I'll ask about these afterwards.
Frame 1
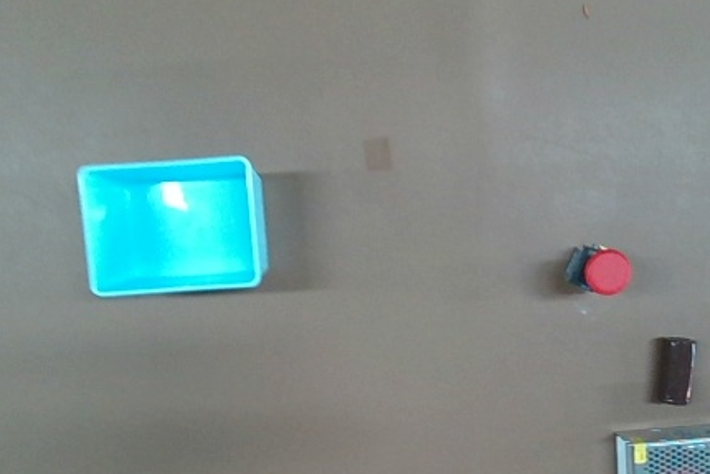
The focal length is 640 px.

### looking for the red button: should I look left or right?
right

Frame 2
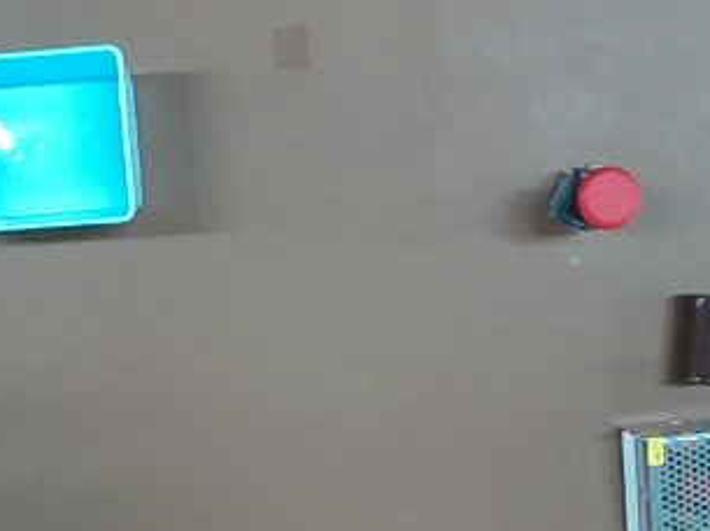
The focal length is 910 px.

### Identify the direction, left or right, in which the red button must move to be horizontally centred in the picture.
left

